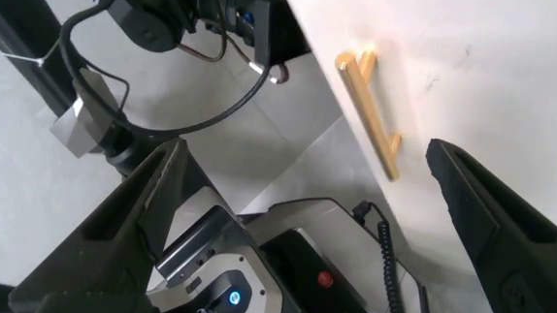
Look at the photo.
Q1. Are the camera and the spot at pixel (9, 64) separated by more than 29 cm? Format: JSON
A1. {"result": true}

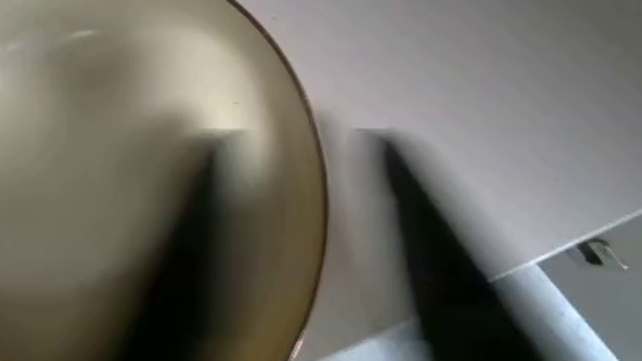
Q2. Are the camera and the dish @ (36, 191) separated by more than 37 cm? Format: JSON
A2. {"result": false}

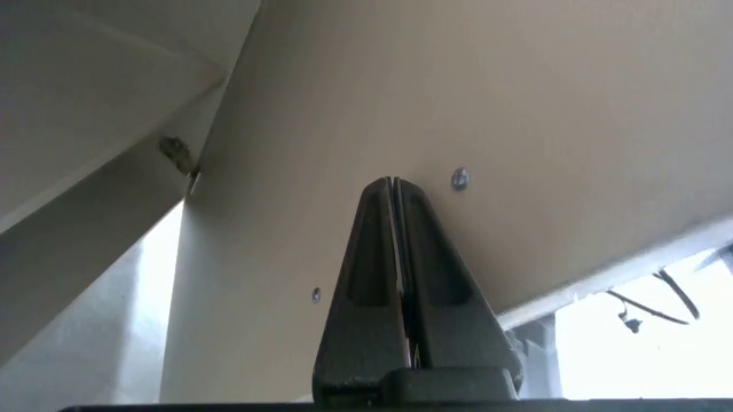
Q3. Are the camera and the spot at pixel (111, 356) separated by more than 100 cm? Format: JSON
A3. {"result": false}

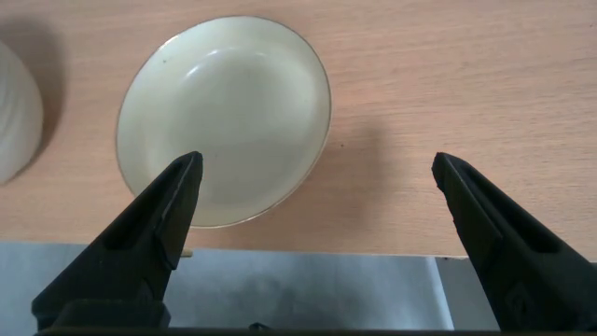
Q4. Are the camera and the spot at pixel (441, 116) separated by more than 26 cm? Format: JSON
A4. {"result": false}

